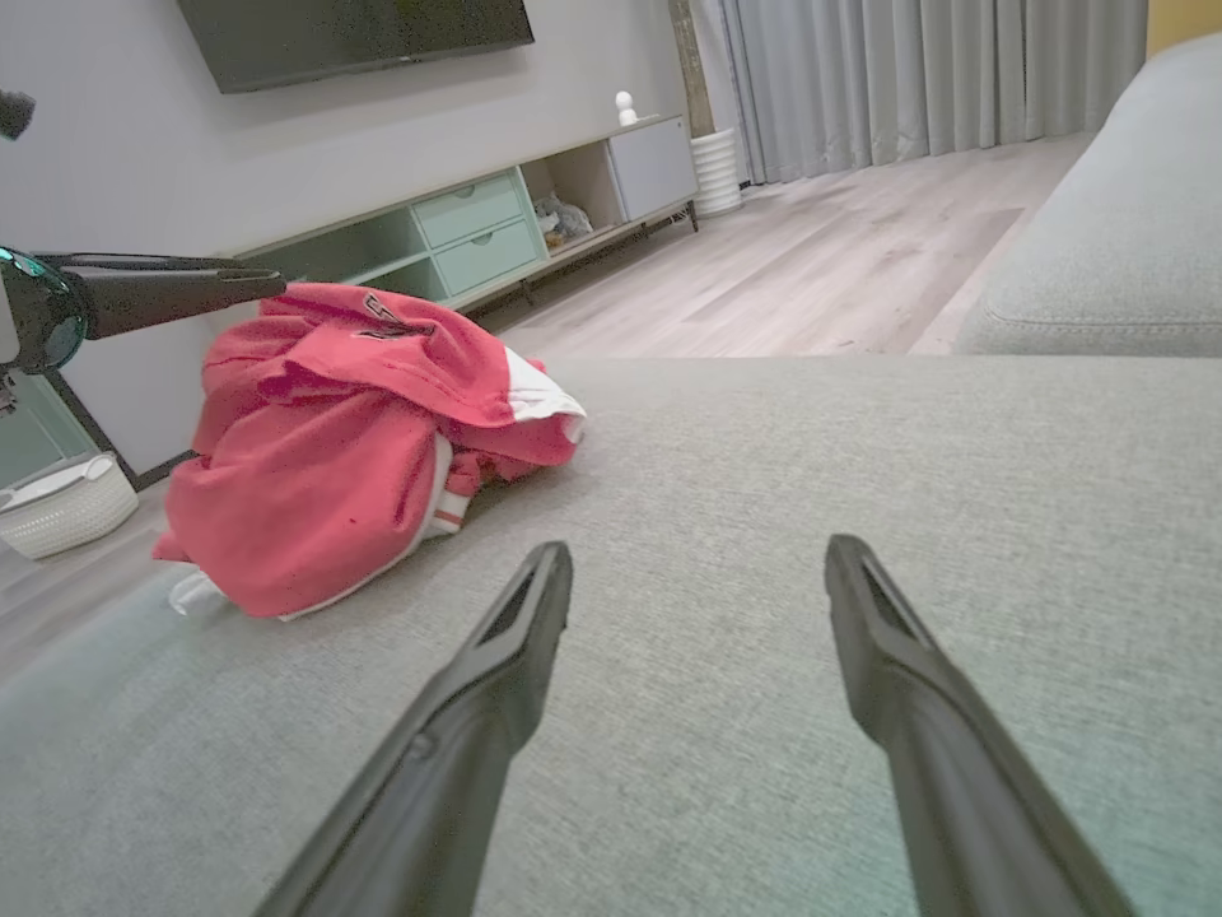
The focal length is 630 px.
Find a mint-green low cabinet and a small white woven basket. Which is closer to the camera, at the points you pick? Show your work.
Mint-green low cabinet: pixel (474, 223), depth ≈ 206.2 cm
Small white woven basket: pixel (65, 516), depth ≈ 150.6 cm
Depths: 150.6 < 206.2
Closer to the camera: small white woven basket
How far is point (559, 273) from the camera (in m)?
2.890
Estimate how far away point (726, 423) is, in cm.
31.0
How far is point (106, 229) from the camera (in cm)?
160.2
